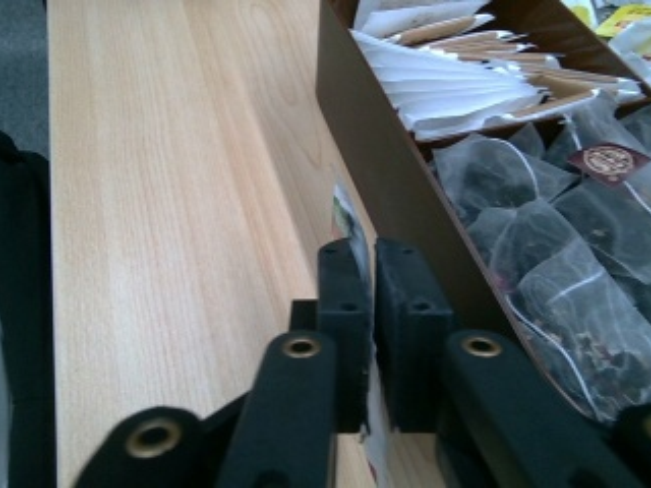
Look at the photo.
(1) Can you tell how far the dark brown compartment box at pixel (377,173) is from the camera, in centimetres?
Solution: About 18.5 cm.
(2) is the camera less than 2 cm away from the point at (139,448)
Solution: no
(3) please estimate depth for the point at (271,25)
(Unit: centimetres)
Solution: Maybe 28.7 cm.
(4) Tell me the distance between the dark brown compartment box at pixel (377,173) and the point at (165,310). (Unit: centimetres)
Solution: roughly 10.3 cm
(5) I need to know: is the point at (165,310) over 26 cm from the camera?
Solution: no
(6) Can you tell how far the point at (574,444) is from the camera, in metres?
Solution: That's 0.049 m.
